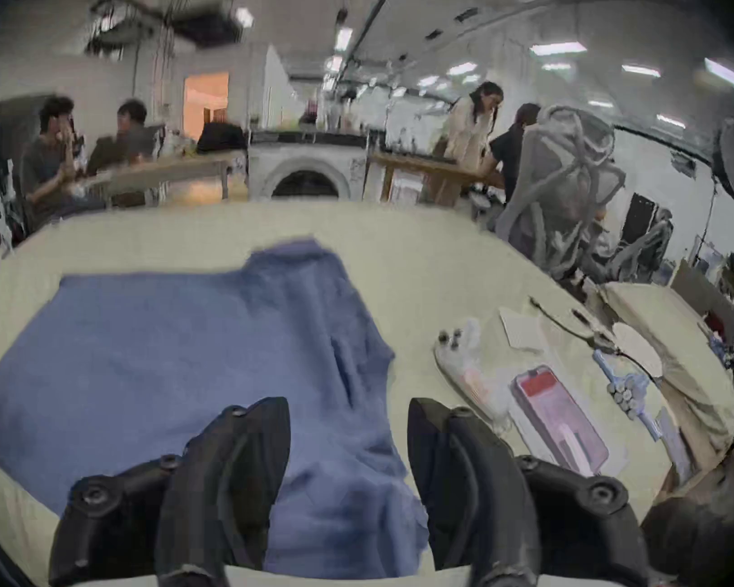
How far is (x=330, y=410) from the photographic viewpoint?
22.4 cm

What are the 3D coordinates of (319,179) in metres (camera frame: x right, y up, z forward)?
(-0.231, 0.573, 1.187)

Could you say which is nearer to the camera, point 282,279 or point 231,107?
point 282,279

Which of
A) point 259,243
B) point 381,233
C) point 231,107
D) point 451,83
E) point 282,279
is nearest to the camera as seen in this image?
point 282,279

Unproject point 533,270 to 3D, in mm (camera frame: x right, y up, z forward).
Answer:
(463, 62, 621)

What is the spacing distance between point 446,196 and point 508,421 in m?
2.178

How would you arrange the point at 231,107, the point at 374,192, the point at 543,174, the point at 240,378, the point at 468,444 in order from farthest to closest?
the point at 231,107, the point at 374,192, the point at 543,174, the point at 240,378, the point at 468,444

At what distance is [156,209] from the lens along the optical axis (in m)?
0.726

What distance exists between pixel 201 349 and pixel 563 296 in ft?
2.403

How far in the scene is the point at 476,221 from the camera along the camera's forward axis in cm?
110.8

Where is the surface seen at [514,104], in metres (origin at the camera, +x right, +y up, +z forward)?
(3.476, 4.277, 4.212)

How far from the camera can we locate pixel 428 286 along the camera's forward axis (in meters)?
0.455

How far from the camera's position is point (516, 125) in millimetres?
951

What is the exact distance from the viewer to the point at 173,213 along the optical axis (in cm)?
68.8

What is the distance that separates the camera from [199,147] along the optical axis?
2.883ft

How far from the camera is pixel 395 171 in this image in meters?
1.231

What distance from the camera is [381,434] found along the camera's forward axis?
0.640 feet

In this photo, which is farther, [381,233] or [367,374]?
[381,233]

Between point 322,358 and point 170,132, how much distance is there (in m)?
1.344

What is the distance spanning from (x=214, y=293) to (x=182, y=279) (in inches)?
3.32

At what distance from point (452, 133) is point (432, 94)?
674.8 centimetres

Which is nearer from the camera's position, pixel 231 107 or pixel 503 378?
pixel 503 378

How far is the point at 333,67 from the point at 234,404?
809.4 cm
